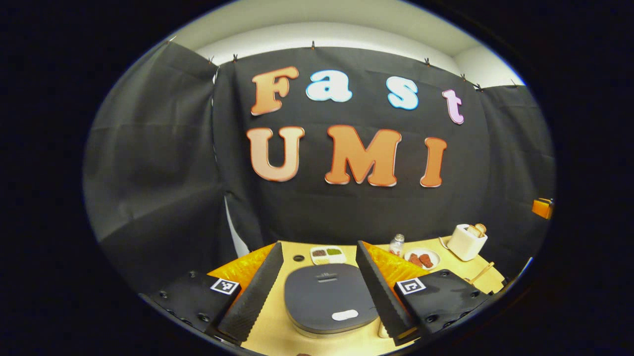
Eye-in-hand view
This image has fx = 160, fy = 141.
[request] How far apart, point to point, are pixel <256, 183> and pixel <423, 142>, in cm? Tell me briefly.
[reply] That's roughly 98.7 cm.
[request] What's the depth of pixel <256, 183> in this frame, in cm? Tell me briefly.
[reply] Pixel <256, 183> sits about 90.0 cm away.
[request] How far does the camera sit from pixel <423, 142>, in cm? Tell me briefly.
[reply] Roughly 68.4 cm.
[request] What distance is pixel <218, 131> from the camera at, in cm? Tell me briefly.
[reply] The depth is 79.4 cm.
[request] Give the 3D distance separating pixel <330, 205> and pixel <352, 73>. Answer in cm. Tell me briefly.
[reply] roughly 83.1 cm
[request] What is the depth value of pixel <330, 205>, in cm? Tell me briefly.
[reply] Its depth is about 82.4 cm.
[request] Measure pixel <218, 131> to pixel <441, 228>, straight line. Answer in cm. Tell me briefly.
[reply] I'd say 159.8 cm.
